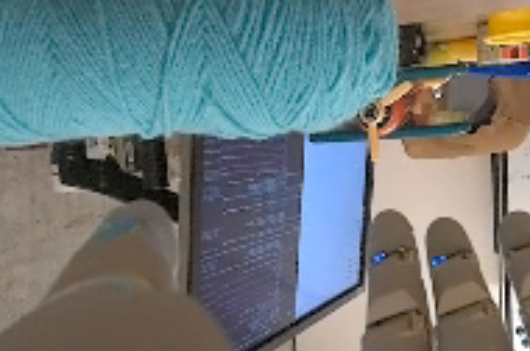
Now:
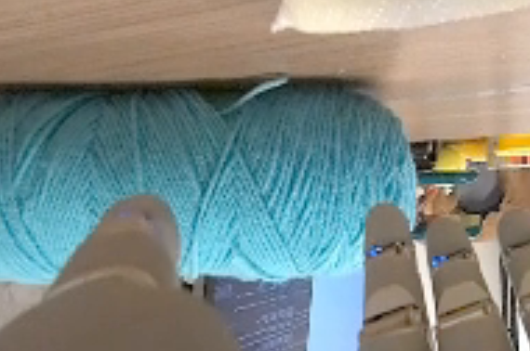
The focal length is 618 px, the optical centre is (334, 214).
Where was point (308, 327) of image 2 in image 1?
[298, 232]
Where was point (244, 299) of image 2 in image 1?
[231, 201]
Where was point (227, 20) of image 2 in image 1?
out of view
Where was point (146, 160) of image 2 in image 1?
out of view
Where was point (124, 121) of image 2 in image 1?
out of view
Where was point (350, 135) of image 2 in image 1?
out of view
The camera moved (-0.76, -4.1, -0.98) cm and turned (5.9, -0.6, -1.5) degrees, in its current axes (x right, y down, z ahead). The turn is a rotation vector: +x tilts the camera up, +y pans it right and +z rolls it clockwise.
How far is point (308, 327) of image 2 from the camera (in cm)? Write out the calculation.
Match in image 1: (298, 232)
Lens distortion: small, but non-square pixels can throw off triangulation
Depth by eye ≈ 101.8 cm
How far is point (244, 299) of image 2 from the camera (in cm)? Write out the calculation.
Match in image 1: (231, 201)
Lens distortion: small, but non-square pixels can throw off triangulation
Depth by eye ≈ 86.0 cm
